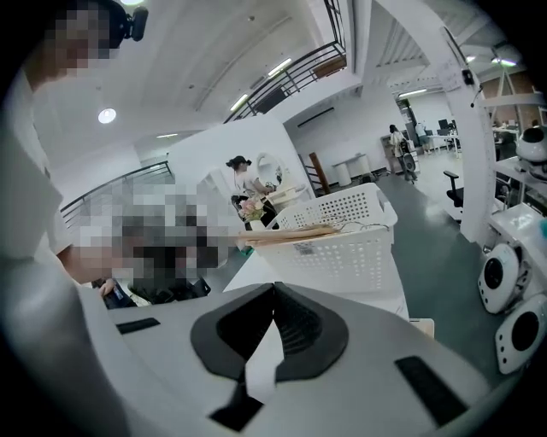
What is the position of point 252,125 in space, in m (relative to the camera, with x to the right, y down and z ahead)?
(-0.377, -1.615, 1.911)

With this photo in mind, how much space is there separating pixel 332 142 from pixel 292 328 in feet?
14.850

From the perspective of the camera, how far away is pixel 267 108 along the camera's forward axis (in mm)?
3081

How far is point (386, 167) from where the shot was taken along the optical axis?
10.066 ft

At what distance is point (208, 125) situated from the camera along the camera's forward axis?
488.6cm

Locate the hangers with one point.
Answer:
(291, 233)

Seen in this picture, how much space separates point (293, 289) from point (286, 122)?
4.143 metres

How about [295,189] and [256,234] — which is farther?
[295,189]

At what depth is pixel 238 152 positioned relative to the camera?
2.242m

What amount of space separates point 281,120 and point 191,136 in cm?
229.3

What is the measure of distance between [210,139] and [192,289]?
278.1 centimetres

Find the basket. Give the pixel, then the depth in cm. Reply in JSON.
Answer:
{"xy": [341, 243], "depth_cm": 22.6}

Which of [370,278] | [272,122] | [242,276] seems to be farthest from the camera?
[272,122]

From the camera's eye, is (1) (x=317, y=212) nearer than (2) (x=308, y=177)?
Yes

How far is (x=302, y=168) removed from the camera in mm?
1976

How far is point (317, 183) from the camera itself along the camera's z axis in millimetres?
3510

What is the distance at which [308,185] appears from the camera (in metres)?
2.047

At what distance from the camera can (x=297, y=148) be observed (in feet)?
12.871

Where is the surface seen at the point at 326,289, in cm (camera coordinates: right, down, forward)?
(15.0, 20.1, 33.1)
